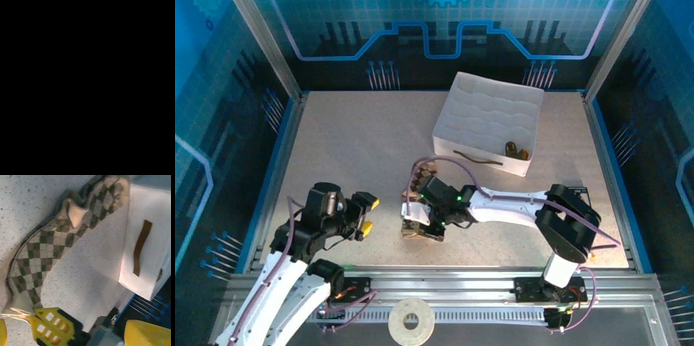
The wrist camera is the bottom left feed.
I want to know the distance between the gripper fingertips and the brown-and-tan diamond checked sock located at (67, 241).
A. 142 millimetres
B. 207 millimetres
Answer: B
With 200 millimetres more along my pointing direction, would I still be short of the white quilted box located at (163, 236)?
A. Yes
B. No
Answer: A
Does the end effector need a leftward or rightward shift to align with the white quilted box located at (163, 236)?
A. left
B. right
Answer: B
